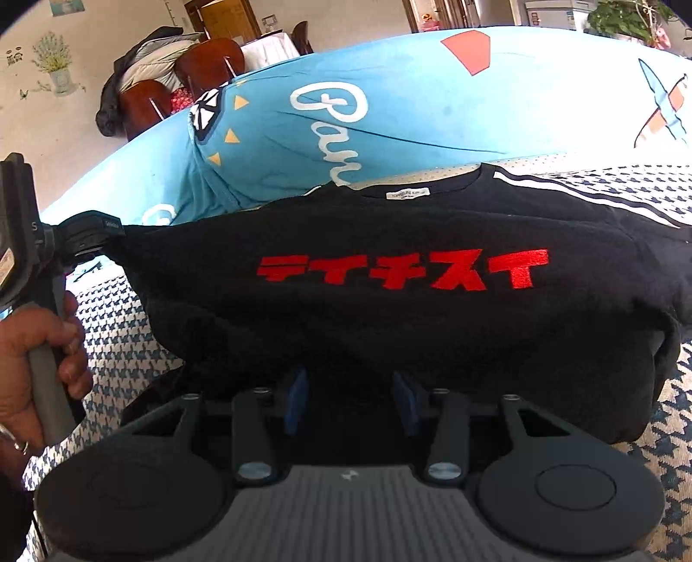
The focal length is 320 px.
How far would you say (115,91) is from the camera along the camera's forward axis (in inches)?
40.19

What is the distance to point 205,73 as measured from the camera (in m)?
1.158

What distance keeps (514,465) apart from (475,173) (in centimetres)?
31.5

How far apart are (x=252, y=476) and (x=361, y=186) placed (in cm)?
34.1

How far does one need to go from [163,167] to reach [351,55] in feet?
0.954

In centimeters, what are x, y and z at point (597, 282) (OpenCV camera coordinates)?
(17.0, -1.3, 17.2)

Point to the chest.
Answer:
(398, 277)

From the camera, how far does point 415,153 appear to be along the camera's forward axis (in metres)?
0.331

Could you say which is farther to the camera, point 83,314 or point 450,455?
point 83,314

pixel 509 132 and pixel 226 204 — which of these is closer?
pixel 509 132

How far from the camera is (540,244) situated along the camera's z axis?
205 mm

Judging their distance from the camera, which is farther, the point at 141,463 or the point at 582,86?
the point at 582,86

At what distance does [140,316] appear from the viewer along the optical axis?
325 mm

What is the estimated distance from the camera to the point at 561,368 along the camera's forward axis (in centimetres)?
14.4

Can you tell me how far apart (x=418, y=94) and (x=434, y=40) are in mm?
76

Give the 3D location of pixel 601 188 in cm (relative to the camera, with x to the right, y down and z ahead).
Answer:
(26.6, -11.8, 24.6)

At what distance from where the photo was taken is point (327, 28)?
2.722 metres

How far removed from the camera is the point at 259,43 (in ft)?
4.316
